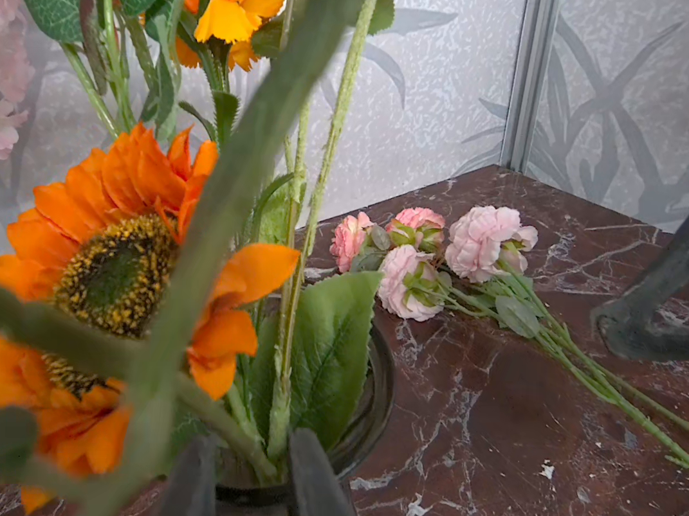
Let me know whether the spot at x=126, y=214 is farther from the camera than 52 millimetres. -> yes
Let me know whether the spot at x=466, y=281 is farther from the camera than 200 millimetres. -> yes
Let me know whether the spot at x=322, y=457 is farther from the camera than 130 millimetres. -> no
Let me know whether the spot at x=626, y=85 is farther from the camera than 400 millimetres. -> yes
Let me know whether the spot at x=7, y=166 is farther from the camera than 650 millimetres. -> no
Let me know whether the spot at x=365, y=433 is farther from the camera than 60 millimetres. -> yes
